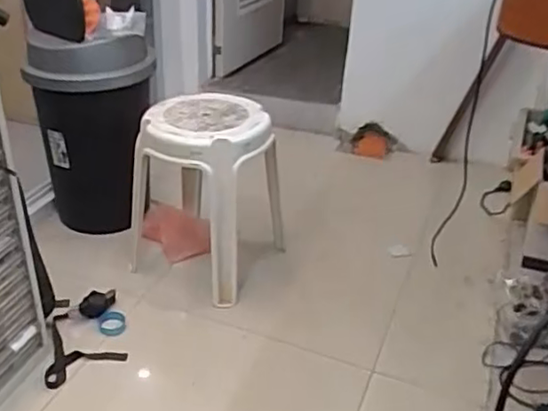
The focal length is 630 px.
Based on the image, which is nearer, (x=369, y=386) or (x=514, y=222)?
(x=369, y=386)

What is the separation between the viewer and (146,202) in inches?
75.27

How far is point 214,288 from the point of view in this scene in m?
1.704

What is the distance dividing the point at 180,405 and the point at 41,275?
1.478 feet

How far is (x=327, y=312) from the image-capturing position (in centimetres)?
162.0

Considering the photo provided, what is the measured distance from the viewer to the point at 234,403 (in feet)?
4.805

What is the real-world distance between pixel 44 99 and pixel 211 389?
913 millimetres

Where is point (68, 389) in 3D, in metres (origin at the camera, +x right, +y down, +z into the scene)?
(-0.470, 0.423, 1.406)

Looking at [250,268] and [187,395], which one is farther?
[250,268]

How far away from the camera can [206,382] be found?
4.933 ft

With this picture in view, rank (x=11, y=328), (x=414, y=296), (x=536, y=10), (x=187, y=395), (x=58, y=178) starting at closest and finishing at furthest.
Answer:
(x=536, y=10) < (x=11, y=328) < (x=187, y=395) < (x=414, y=296) < (x=58, y=178)

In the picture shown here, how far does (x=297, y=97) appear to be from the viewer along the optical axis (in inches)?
101.22

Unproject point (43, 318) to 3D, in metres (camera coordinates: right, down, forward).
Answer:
(-0.552, 0.271, 1.460)

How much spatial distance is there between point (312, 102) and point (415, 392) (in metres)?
1.440

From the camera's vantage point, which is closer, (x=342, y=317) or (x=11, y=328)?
(x=11, y=328)

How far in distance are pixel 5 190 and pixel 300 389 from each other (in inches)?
30.99

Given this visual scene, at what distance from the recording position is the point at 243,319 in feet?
5.276

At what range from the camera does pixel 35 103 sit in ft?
5.906

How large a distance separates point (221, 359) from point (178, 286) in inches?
11.29

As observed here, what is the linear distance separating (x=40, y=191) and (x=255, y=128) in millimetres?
829

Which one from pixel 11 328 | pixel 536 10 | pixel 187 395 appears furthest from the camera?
pixel 187 395

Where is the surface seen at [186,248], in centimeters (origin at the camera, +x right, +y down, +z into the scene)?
(-26.4, 13.1, 187.9)

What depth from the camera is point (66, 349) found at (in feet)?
5.061
